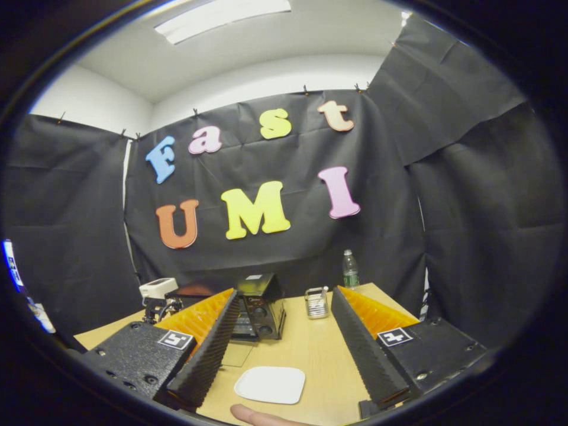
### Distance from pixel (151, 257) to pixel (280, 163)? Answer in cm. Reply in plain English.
The vector from pixel (280, 163) to pixel (151, 257) has a length of 103.9 centimetres.

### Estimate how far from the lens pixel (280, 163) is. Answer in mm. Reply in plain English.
Seen from the camera, pixel (280, 163) lies at a depth of 1040 millimetres.

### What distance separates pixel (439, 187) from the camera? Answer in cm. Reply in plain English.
Pixel (439, 187) has a depth from the camera of 64.8 centimetres.

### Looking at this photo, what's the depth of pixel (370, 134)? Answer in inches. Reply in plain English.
Relative to the camera, pixel (370, 134) sits at a depth of 38.8 inches.

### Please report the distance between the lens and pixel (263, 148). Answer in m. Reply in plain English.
Pixel (263, 148) sits 1.052 metres from the camera.

